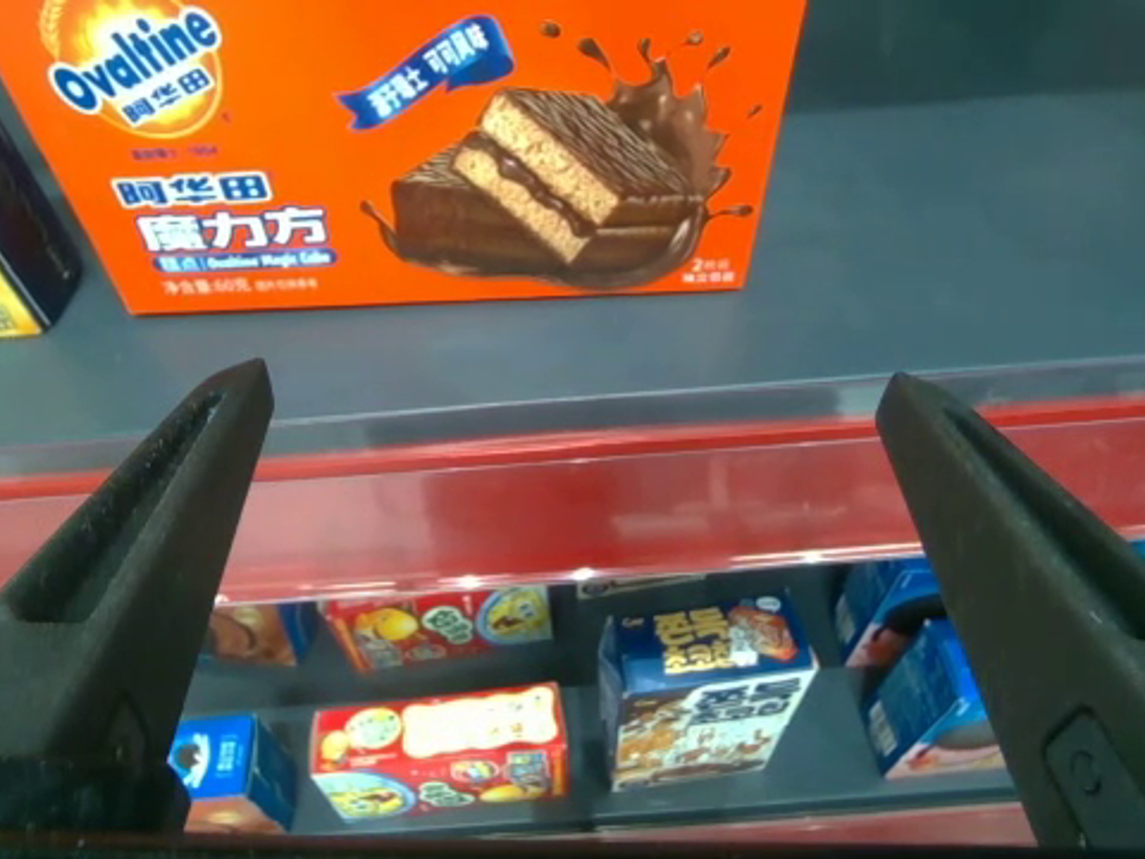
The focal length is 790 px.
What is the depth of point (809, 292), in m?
0.203
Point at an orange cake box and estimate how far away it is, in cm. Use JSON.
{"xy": [456, 750], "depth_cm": 42.2}
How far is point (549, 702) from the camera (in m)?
0.434
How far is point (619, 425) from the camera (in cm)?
18.4
